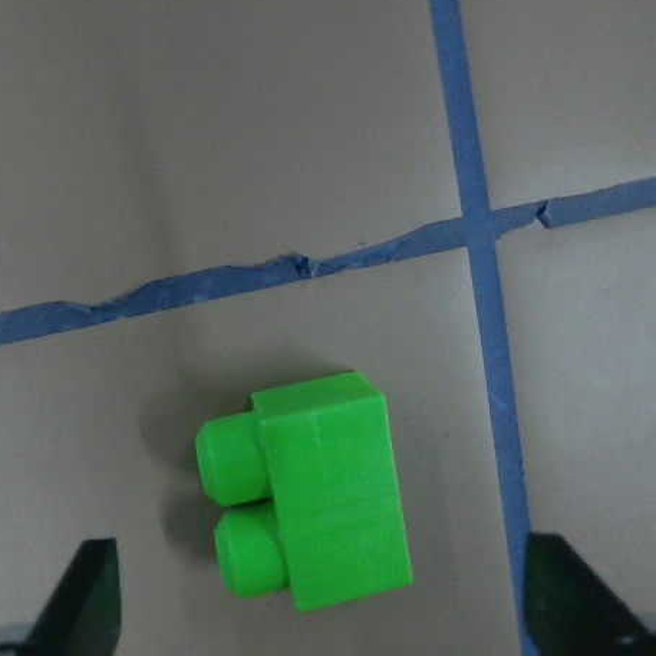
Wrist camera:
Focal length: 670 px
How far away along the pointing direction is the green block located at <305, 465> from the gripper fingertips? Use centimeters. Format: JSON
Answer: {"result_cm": 3.4}
